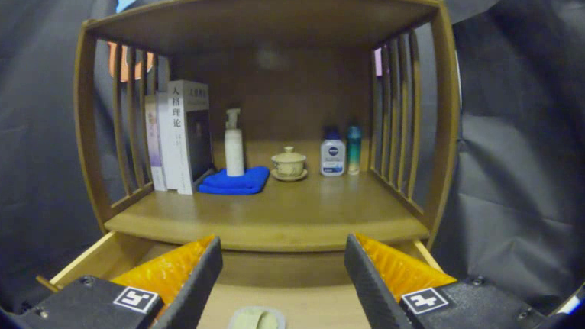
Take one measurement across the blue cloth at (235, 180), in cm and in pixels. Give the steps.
Actual span ≈ 14.0 cm
Endpoints: (203, 180), (266, 180)
Apparent span = 266 - 203 = 63 px
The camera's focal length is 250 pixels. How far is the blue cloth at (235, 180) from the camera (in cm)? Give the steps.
Distance = focal length · actual span / apparent span = 250 · 14.0 / 63 = 55.6 cm
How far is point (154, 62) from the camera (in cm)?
50.1
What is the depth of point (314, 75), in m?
0.603
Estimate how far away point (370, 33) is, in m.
0.423
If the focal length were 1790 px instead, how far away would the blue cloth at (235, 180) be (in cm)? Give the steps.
Distance = focal length · actual span / apparent span = 1790 · 14.0 / 63 = 397.8 cm
